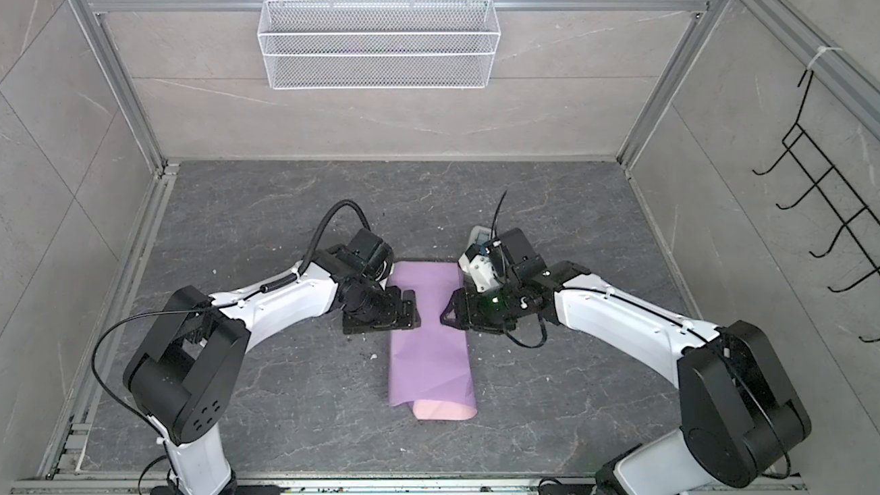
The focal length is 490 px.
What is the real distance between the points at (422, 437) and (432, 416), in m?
0.039
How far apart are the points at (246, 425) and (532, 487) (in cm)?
47.7
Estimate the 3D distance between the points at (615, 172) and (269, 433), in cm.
101.5
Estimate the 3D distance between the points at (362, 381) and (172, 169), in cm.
72.5
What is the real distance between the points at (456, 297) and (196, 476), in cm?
45.0
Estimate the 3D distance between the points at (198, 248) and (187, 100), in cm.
33.8
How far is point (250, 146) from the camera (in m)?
1.241
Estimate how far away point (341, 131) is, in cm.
119.3
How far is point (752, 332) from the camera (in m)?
0.473
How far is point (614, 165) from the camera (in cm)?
125.5
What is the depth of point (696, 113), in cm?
103.0
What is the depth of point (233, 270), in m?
1.031
